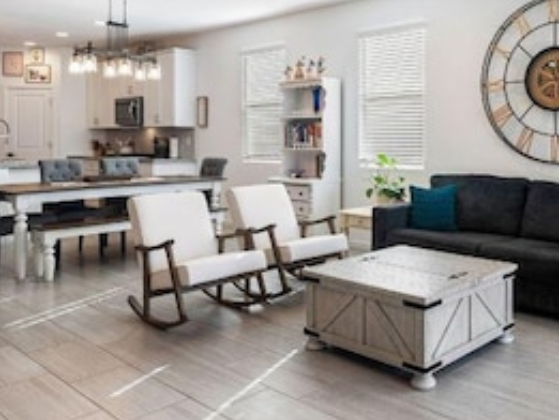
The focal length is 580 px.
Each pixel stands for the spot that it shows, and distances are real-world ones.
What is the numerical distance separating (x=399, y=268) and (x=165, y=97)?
6185mm

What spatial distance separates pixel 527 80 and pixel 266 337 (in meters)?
2.97

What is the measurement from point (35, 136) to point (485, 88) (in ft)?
26.7

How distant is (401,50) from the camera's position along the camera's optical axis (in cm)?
581

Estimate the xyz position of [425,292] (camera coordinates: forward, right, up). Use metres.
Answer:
(2.98, 0.76, -0.42)

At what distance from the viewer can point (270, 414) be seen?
9.31 ft

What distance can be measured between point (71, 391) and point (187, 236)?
151 centimetres

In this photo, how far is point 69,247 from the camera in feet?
24.3

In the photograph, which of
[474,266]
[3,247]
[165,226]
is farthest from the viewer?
[3,247]

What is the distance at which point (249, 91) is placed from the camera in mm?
8009

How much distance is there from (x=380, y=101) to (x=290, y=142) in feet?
4.46

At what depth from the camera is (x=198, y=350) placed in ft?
12.2

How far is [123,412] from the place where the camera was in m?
2.99

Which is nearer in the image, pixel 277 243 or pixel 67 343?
pixel 67 343

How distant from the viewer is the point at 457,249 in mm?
4330

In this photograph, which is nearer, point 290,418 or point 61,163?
point 290,418

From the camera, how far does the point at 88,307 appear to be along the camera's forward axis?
4725 mm

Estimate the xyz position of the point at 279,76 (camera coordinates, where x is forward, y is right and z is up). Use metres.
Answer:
(7.52, 0.04, 1.73)

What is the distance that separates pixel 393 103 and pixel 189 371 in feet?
11.9

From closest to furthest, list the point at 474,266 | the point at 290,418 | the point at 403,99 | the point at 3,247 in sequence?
the point at 290,418 → the point at 474,266 → the point at 403,99 → the point at 3,247

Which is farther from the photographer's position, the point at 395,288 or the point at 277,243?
the point at 277,243

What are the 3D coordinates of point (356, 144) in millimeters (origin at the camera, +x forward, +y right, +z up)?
(6412, 882, 733)

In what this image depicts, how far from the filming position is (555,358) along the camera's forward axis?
3186 mm
